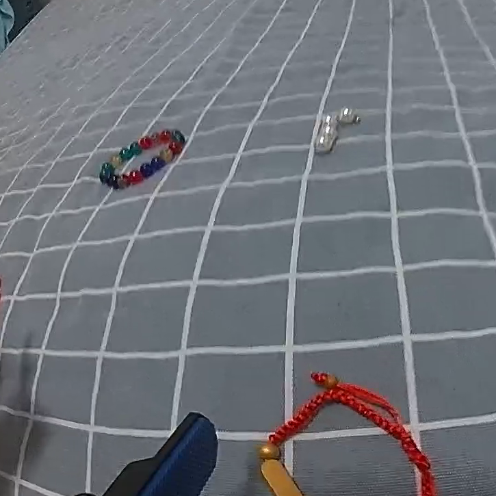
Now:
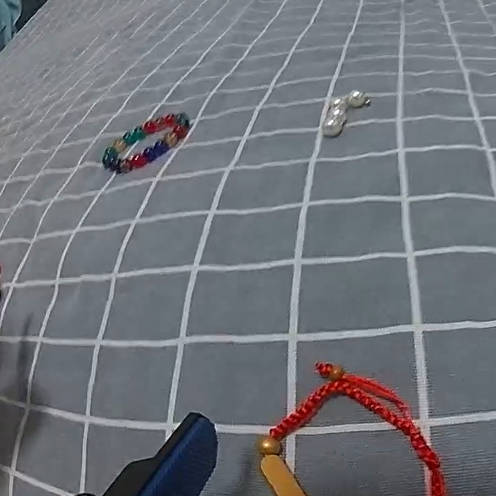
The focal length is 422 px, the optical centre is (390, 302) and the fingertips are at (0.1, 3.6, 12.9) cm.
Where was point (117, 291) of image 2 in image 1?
[118, 304]
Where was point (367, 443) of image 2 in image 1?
[361, 447]
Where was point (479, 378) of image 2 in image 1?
[467, 385]
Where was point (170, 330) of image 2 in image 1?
[171, 342]
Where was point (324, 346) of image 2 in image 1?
[319, 356]
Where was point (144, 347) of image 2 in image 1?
[146, 359]
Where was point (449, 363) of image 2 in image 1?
[437, 371]
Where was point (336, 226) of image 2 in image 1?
[329, 241]
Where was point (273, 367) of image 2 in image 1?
[271, 376]
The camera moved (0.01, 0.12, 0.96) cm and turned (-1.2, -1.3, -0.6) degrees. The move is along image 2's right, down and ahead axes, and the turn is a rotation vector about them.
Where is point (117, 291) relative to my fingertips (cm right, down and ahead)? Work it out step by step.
Same point in image 1: (118, 304)
Lens distortion: significant, but it mostly cancels in the depth
Corrected for the turn = (118, 304) rotated by (1.2, 1.3, 0.6) degrees = (131, 292)
Parallax in x = 131 − 117 = 14 px
Pixels from centre = 131 − 390 = -259 px
Depth = (focal length × move right − pixels from centre × move ahead) ÷ parallax = (422 × 0.01 − (-259) × 0.96) ÷ 14 = (4.22 − (-248.64)) ÷ 14 = 252.86 ÷ 14 = 18.1 cm
Right of the camera ≈ -13.8 cm
Down from the camera ≈ -0.6 cm
From the fingertips = (right, down, depth) − fingertips = (-13.8, -0.6, 18.1) − (0.1, 3.6, 12.9) = (-13.9, -4.2, 5.2) cm
Would the fingertips close on that exact spot? no
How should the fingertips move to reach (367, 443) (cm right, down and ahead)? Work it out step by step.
Same point in image 1: (361, 447)
Lens distortion: small
Corrected for the turn = (361, 447) rotated by (1.2, 1.3, 0.6) degrees = (369, 437)
Parallax in y = 437 − 443 = -6 px, too small to triangulate
Estimated depth ≈ 14.2 cm
Right of the camera ≈ -0.8 cm
Down from the camera ≈ 4.9 cm
From the fingertips = (right, down, depth) − fingertips = (-0.8, 4.9, 14.2) − (0.1, 3.6, 12.9) = (-0.9, 1.3, 1.3) cm
Would the fingertips close on that exact spot? maybe
